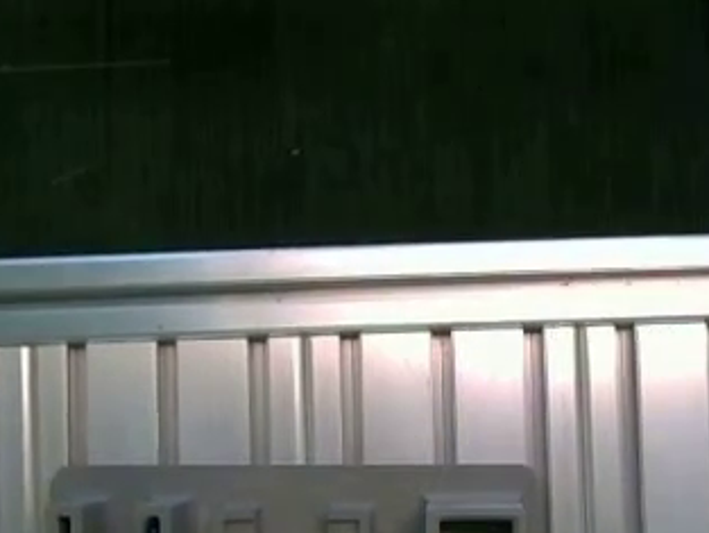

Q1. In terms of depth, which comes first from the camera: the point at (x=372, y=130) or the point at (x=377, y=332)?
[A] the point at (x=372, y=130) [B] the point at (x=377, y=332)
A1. [B] the point at (x=377, y=332)

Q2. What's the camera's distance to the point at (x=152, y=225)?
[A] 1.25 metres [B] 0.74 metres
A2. [A] 1.25 metres

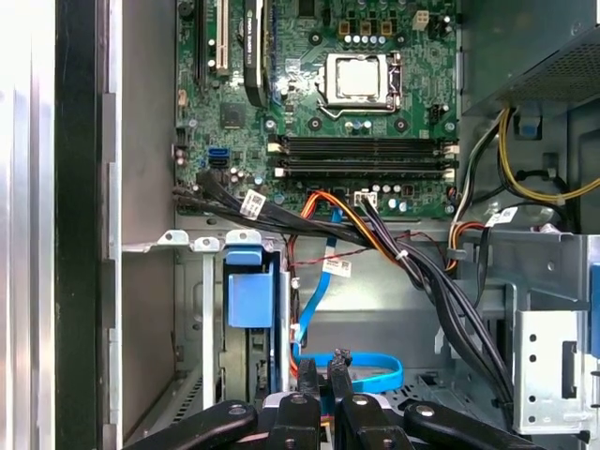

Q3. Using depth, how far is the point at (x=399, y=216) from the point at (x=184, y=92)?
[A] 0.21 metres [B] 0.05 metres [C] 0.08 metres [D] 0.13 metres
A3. [A] 0.21 metres

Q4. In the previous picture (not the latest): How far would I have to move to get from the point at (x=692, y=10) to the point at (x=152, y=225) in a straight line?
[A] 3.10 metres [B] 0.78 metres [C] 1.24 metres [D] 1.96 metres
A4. [B] 0.78 metres

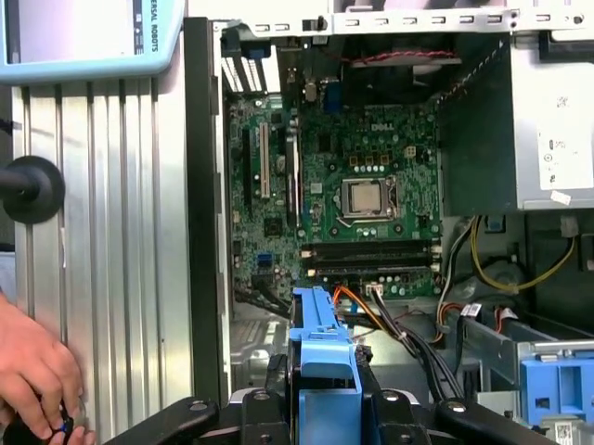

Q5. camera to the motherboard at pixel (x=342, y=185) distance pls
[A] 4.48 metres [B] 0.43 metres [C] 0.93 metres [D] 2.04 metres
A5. [B] 0.43 metres

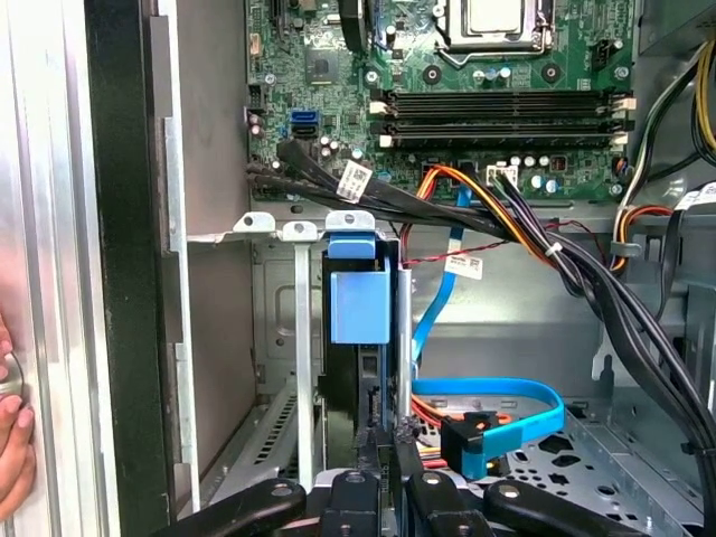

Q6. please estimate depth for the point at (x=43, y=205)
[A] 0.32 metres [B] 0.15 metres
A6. [A] 0.32 metres

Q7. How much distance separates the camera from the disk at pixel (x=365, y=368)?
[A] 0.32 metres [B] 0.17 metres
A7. [B] 0.17 metres

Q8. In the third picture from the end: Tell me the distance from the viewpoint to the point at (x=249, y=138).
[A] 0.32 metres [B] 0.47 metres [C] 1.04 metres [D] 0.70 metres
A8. [A] 0.32 metres

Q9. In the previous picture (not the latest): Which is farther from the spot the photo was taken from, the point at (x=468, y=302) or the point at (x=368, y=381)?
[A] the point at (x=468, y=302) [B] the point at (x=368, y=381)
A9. [A] the point at (x=468, y=302)

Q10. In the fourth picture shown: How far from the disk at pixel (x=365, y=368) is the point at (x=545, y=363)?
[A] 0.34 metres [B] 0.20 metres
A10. [B] 0.20 metres

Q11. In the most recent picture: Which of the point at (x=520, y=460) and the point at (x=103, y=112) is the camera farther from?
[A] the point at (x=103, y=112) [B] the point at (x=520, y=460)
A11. [B] the point at (x=520, y=460)

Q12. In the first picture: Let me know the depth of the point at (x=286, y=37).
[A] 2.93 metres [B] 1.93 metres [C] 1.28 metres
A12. [C] 1.28 metres

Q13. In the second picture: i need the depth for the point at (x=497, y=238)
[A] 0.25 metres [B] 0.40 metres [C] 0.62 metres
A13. [A] 0.25 metres

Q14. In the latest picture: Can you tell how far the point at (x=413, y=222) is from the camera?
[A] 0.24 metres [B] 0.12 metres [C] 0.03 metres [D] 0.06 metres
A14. [A] 0.24 metres

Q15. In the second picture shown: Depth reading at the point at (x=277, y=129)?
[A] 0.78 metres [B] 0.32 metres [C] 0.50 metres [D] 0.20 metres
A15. [B] 0.32 metres

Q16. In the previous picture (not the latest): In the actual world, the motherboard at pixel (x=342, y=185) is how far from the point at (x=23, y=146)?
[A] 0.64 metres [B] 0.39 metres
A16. [B] 0.39 metres

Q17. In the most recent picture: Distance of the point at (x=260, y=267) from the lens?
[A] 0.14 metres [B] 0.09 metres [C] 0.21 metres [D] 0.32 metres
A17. [D] 0.32 metres

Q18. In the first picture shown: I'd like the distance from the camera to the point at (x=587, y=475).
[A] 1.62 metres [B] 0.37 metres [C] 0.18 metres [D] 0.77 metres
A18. [B] 0.37 metres

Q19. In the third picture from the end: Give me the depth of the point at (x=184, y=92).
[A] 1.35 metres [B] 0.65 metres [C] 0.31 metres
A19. [C] 0.31 metres

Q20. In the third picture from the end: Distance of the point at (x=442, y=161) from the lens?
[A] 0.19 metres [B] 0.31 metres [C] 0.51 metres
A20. [B] 0.31 metres

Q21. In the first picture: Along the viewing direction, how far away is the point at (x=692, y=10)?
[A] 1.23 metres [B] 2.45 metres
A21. [A] 1.23 metres

